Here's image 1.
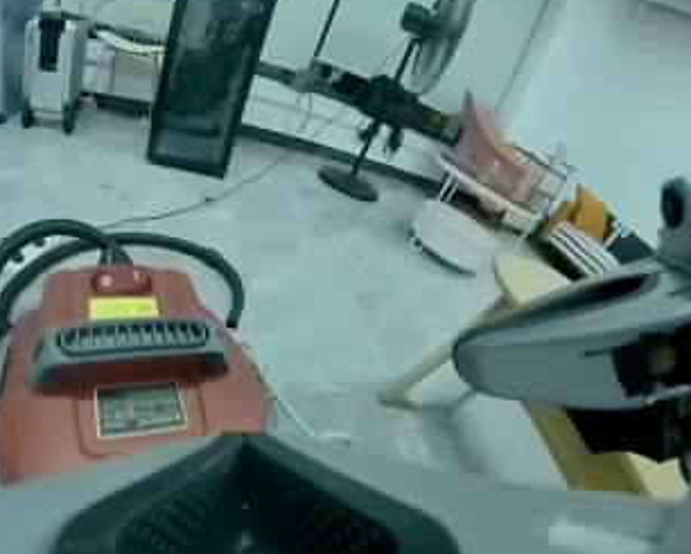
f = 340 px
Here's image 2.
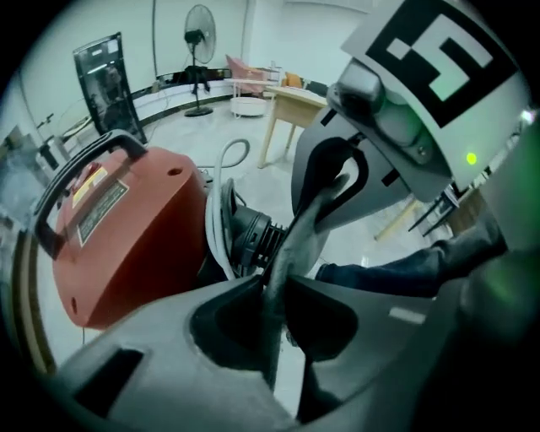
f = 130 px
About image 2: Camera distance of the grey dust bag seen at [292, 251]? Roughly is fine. 0.1 m from the camera.
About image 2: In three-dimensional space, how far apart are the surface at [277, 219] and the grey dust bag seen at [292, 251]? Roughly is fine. roughly 0.5 m
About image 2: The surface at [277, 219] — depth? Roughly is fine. Roughly 0.6 m from the viewpoint.
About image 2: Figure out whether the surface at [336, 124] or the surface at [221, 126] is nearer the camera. the surface at [336, 124]
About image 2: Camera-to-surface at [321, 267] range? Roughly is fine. The depth is 0.4 m.
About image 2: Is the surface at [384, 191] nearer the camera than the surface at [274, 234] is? Yep.
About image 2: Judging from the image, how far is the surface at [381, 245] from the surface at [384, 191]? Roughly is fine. Roughly 0.8 m.
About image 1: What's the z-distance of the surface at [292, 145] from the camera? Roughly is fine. Somewhere near 2.4 m.
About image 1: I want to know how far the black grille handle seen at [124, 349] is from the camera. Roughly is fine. Roughly 0.2 m from the viewpoint.
